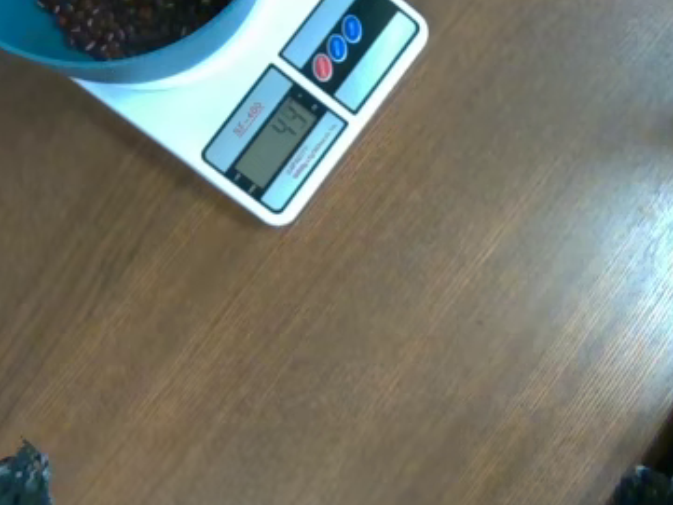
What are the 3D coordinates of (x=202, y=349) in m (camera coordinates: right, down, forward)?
(-0.078, 0.056, 0.350)

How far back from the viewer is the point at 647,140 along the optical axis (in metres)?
0.376

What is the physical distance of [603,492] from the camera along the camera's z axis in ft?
1.138

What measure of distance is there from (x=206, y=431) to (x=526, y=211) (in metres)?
0.230

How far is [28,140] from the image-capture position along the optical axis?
363mm

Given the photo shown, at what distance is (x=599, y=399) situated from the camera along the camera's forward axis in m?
0.354

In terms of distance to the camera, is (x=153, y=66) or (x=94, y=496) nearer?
(x=153, y=66)

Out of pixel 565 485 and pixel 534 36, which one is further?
pixel 534 36

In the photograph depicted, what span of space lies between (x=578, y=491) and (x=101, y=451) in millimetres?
278

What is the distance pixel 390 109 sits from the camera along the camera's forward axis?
0.373 metres

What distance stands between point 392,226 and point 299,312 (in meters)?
0.075

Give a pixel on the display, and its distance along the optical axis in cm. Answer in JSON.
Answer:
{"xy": [286, 131], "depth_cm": 34.9}

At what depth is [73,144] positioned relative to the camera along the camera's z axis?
0.363m

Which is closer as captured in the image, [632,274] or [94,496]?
[94,496]

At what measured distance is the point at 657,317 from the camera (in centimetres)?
36.2

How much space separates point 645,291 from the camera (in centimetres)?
36.4

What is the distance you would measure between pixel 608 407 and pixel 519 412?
0.055 m

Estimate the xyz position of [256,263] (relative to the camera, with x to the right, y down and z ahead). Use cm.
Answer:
(-4.7, 0.7, 35.7)
